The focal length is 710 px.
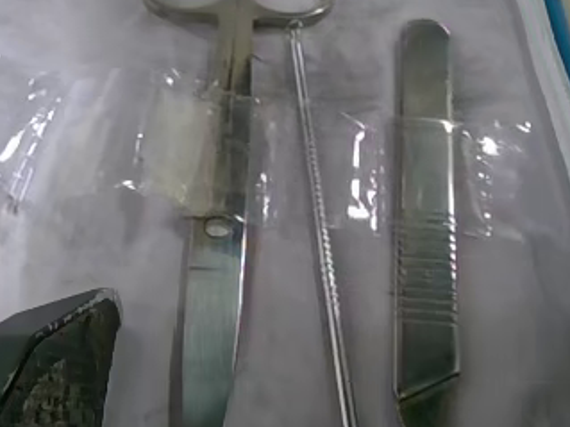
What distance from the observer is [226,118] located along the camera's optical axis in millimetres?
138

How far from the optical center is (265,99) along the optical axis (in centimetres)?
14.4

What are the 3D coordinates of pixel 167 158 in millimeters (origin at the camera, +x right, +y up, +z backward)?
(-21, 10, -128)

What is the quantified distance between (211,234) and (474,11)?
0.289 ft

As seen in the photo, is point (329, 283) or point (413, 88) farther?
point (413, 88)

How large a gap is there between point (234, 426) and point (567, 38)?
11.1 cm

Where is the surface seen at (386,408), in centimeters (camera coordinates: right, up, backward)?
(1.5, -2.8, -9.9)

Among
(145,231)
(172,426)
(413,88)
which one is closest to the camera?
(172,426)

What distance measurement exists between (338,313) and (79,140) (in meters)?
0.056

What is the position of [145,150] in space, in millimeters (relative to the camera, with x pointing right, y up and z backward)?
(-25, 11, -129)

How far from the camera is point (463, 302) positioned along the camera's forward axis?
0.109 metres

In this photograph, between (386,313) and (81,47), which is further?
(81,47)

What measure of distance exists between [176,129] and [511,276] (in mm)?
66

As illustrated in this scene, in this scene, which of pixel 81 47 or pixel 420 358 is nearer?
pixel 420 358

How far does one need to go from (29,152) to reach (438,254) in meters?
0.072

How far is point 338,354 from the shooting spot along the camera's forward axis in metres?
0.105

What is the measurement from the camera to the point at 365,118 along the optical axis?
139 mm

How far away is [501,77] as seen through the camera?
0.146 m

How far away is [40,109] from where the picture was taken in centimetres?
12.7

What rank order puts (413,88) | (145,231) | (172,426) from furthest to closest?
(413,88)
(145,231)
(172,426)

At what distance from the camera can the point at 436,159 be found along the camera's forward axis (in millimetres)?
130

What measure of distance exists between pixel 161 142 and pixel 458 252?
57 millimetres

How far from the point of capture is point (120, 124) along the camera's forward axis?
133 millimetres
